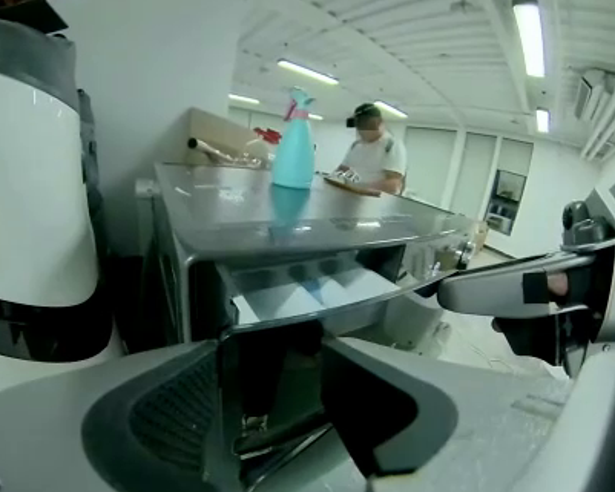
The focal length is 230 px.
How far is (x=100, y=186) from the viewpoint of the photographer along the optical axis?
995mm

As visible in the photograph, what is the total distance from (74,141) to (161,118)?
1187 mm

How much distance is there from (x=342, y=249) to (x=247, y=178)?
336mm

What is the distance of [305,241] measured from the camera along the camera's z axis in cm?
15.7

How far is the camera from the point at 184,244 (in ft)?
0.432

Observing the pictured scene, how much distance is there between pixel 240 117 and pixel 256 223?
22.522ft

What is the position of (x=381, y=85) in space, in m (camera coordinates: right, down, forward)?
(1.459, -2.930, 3.668)

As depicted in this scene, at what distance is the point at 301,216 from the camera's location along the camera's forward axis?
0.236m

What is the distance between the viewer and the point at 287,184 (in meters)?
0.418

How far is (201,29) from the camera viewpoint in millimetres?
996

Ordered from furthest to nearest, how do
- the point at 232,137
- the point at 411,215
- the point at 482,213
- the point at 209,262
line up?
the point at 482,213 > the point at 232,137 > the point at 411,215 > the point at 209,262

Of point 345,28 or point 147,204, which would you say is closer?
point 147,204

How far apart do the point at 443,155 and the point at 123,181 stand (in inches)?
231.94

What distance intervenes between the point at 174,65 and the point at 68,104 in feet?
4.276

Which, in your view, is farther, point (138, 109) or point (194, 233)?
point (138, 109)

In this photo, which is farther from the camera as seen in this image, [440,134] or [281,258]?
[440,134]

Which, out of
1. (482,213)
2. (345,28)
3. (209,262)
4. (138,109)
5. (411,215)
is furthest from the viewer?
(482,213)

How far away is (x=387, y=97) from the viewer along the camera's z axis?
13.747 feet

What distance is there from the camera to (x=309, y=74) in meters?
3.168

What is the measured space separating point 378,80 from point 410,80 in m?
0.588

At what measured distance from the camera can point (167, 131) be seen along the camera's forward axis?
1155 mm

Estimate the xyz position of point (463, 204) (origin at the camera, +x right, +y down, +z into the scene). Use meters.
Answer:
(3.619, -0.867, 4.878)

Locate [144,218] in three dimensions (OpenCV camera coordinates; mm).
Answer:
(-740, -114, 896)
